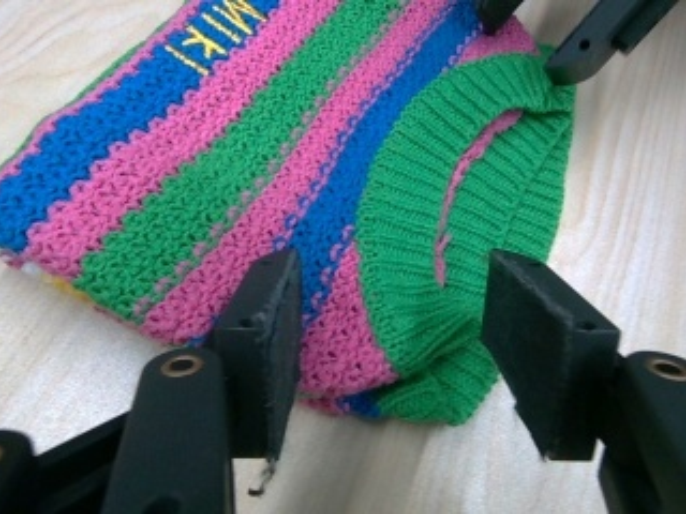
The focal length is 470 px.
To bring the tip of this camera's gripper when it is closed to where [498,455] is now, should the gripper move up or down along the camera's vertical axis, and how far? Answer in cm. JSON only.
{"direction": "down", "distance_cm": 4.2}

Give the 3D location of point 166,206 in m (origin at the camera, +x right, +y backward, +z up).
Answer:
(-0.044, -0.116, 0.012)

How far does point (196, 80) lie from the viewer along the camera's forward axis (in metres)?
0.13

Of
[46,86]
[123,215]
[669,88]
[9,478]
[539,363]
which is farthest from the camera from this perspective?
[669,88]

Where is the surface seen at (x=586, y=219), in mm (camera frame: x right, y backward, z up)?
(79, -148, 12)

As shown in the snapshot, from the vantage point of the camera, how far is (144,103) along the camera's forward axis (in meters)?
0.12

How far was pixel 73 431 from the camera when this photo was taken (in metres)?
0.11

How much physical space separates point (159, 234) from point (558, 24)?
17.7 cm

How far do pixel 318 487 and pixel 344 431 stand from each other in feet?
0.04

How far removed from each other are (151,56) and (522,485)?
5.87 inches

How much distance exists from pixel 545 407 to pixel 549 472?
2.16 inches

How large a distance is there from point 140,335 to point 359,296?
0.189 feet

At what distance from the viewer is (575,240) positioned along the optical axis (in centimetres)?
14.4

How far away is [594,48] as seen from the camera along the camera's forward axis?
13.4 centimetres

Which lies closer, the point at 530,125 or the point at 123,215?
the point at 123,215

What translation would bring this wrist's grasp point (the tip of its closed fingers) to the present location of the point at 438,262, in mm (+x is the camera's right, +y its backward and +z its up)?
(14, -13, 6)

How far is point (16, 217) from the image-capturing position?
10.6cm

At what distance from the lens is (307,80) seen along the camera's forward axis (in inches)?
5.45

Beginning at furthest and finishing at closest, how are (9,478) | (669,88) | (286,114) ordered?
(669,88)
(286,114)
(9,478)

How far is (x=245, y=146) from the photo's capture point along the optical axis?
12.7 cm

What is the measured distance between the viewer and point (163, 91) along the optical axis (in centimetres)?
12.7

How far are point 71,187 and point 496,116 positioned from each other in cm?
12.4

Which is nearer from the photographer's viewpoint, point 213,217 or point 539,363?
point 539,363

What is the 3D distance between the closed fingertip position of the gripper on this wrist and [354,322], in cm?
1.3

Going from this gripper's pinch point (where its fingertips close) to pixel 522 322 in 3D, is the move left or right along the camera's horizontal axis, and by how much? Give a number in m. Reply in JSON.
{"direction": "right", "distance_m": 0.019}

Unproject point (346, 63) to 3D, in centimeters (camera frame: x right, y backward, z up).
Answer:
(0.1, -14.4, 6.0)

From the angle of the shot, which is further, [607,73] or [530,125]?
[607,73]
